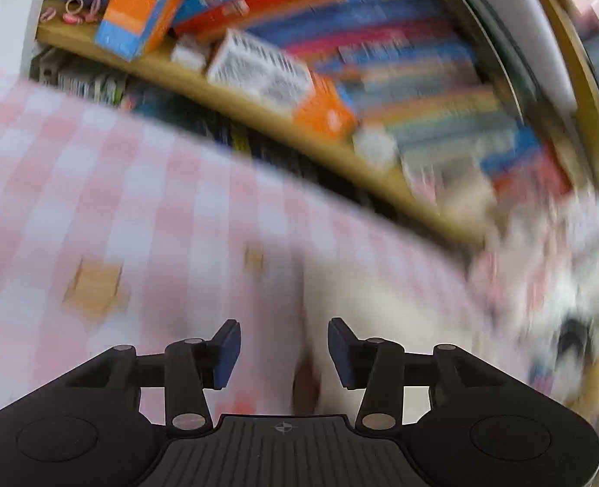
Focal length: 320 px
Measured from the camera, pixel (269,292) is 8.7 inches away.
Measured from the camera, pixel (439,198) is 17.2 inches away.
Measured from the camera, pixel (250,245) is 9.2 inches away.
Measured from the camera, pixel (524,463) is 1.6 inches away.
